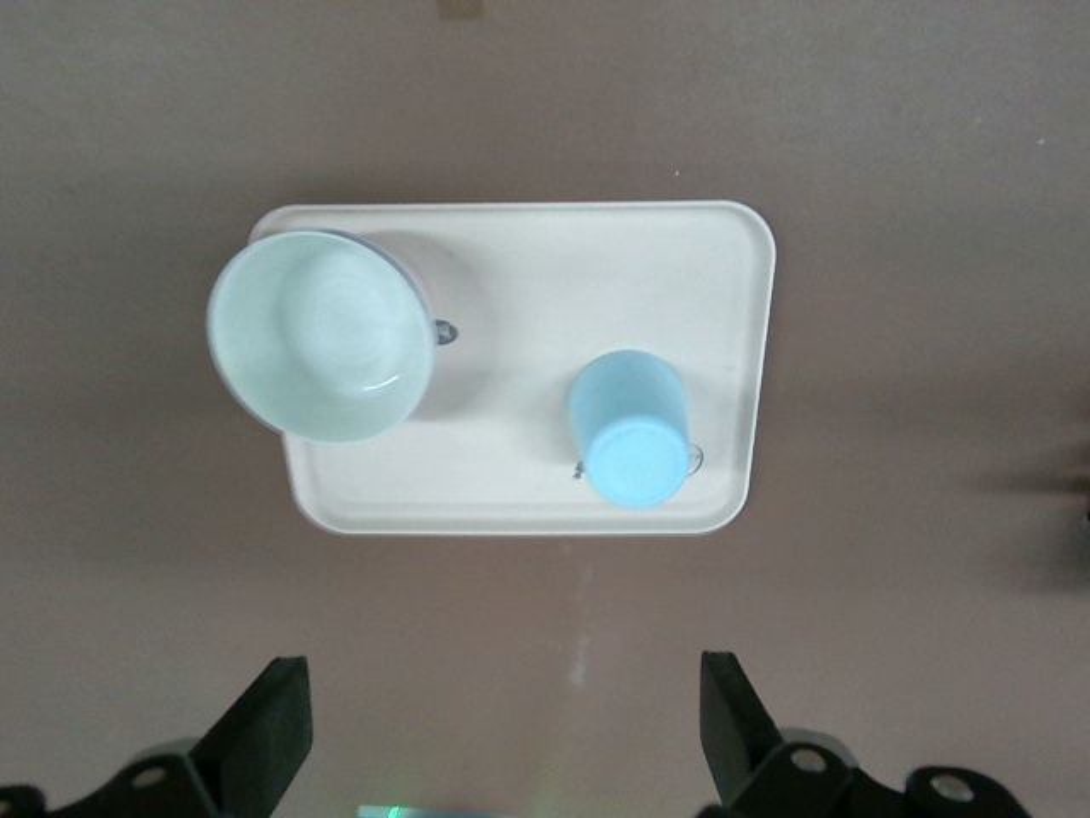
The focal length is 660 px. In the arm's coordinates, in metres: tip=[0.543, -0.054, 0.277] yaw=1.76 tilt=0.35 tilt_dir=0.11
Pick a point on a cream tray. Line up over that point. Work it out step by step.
Cream tray: pixel (511, 256)
Spot straight below the gripper: (544, 332)
Offset right in the picture ≈ -0.017 m
Offset up in the picture ≈ 0.047 m
Picture right, in the arm's axes = (cos(yaw), sin(yaw)) = (cos(1.76), sin(1.76)) = (-0.188, 0.982)
Picture up, in the arm's axes = (-sin(yaw), cos(yaw)) = (-0.982, -0.188)
Move = offset right * picture right + offset up * picture up = -0.017 * (-0.188, 0.982) + 0.047 * (-0.982, -0.188) = (-0.043, -0.026) m
Target = tip + move = (0.543, -0.054) + (-0.043, -0.026) = (0.500, -0.080) m
Length of the move = sqrt((-0.043)^2 + (-0.026)^2) = 0.050 m
Lined up already (within 0.02 m)? 0.050 >= 0.02, so no
